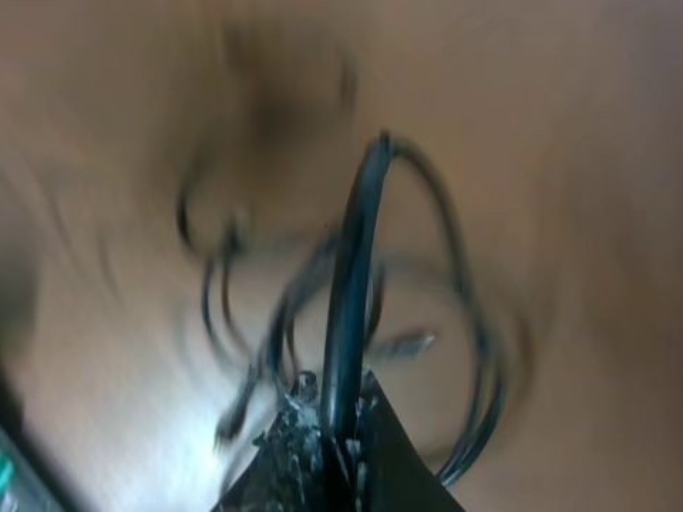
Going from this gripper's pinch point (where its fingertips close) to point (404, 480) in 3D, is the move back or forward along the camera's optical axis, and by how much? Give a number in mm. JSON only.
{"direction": "back", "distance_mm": 36}

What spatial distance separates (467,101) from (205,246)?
267 mm

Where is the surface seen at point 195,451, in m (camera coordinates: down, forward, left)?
(0.158, 0.366, 0.118)

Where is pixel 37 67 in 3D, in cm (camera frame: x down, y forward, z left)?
(-20.7, 48.8, 33.4)

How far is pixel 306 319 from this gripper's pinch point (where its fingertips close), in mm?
288

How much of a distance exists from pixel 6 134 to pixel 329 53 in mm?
352

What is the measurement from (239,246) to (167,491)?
207 millimetres

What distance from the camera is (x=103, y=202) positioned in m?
0.435

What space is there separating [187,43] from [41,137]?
0.180 m

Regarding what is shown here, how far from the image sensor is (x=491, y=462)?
33.8cm

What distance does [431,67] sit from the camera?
42.6 cm

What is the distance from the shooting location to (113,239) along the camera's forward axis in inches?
16.68

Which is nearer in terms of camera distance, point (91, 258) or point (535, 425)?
point (535, 425)

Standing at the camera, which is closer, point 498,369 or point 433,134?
point 498,369

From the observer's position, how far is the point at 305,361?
0.373 meters

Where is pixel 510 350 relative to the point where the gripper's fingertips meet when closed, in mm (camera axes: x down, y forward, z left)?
(37, 261, -132)

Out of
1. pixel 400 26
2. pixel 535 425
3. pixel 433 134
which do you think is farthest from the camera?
pixel 400 26

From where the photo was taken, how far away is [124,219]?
427 mm

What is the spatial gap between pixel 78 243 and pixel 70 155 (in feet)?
0.318

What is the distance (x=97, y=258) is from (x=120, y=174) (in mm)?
85

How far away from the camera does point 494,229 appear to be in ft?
1.249

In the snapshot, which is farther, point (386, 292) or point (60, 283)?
point (60, 283)

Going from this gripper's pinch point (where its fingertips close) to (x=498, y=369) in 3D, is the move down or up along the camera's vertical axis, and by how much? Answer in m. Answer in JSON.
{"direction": "down", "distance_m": 0.051}

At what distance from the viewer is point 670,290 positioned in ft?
1.157

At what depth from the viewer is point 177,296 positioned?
0.401 meters

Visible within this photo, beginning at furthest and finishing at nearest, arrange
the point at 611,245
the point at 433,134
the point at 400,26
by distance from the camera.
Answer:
the point at 400,26
the point at 433,134
the point at 611,245

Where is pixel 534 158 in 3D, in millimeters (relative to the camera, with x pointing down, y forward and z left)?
(-82, 392, -161)
